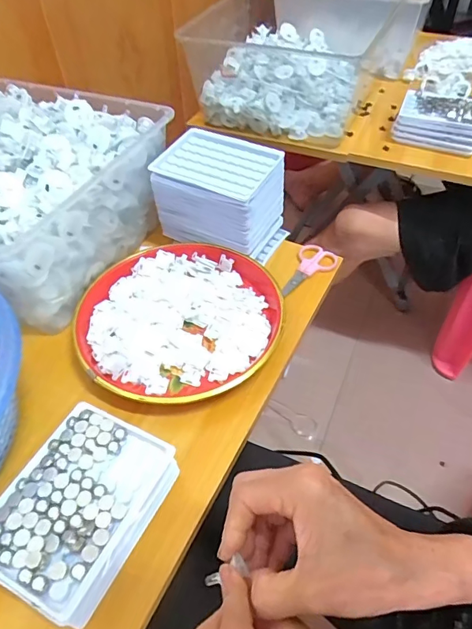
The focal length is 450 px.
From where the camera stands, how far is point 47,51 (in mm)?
853

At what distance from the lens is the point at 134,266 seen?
0.54 metres

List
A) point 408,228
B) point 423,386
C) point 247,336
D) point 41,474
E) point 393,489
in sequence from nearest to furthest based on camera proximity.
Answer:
1. point 41,474
2. point 247,336
3. point 408,228
4. point 393,489
5. point 423,386

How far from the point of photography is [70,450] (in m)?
0.35

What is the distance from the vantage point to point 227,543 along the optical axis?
26.9 cm

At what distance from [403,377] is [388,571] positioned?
839mm

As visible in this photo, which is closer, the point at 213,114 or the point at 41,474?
the point at 41,474

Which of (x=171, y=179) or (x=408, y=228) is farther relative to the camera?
(x=408, y=228)

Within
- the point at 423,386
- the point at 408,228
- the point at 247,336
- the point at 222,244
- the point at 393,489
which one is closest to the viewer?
the point at 247,336

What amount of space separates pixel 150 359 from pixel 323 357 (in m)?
0.66

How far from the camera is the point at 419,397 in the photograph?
0.99 metres

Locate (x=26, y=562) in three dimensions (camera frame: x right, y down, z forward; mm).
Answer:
(-139, 165, 300)

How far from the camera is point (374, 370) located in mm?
1036

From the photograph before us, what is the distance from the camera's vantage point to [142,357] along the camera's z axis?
18.34 inches

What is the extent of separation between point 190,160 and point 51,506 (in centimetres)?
38.7

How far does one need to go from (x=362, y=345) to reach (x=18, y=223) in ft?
2.76

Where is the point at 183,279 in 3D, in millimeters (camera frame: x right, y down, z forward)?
(-62, -42, 535)

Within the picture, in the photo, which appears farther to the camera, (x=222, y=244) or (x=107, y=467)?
(x=222, y=244)

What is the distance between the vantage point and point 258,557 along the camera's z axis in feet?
0.95

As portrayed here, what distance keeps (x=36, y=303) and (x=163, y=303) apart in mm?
131

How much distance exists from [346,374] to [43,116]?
2.591 ft

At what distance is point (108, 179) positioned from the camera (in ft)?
1.59

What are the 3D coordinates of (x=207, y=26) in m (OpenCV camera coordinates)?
(-0.050, -0.507, 0.795)
